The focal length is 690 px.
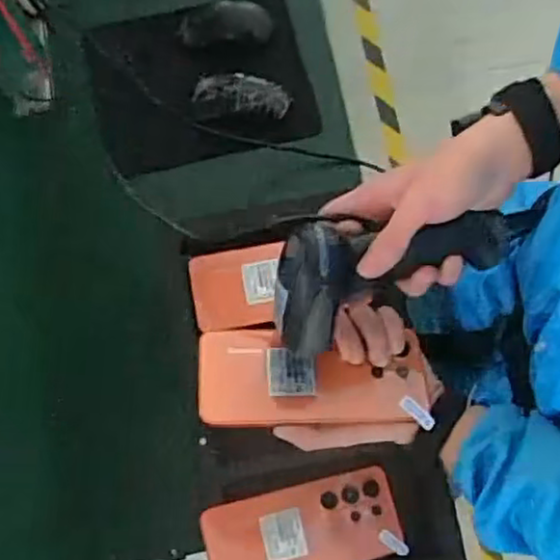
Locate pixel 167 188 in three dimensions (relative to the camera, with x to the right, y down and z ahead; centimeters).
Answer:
(-12.6, -10.1, 77.7)

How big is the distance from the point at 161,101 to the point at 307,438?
47.3cm

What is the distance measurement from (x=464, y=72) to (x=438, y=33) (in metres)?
0.12

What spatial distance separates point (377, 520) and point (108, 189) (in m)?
0.46

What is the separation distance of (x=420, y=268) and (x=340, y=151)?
365 millimetres

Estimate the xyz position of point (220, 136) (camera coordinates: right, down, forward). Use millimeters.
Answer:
(-69, -164, 807)

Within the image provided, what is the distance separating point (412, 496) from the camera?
60.7 cm

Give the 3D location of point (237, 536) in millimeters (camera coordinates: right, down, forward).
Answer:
(-37, 222, 580)

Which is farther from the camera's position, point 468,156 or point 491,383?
point 491,383

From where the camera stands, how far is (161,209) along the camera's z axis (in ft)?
2.51

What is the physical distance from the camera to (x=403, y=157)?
1.62m

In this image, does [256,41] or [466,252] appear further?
[256,41]

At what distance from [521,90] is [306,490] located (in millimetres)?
371

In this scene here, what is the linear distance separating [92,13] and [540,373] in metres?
0.70

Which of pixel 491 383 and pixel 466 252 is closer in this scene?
pixel 466 252

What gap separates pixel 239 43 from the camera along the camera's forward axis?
83.3cm

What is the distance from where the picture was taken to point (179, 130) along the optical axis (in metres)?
0.80

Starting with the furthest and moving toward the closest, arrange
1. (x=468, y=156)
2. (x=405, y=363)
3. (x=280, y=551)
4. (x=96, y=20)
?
1. (x=96, y=20)
2. (x=280, y=551)
3. (x=405, y=363)
4. (x=468, y=156)

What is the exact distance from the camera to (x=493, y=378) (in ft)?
1.92

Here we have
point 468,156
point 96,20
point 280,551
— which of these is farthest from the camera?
point 96,20

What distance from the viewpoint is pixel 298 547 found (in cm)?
58.3

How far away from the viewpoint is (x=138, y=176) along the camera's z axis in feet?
2.56

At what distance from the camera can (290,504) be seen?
59.7 cm
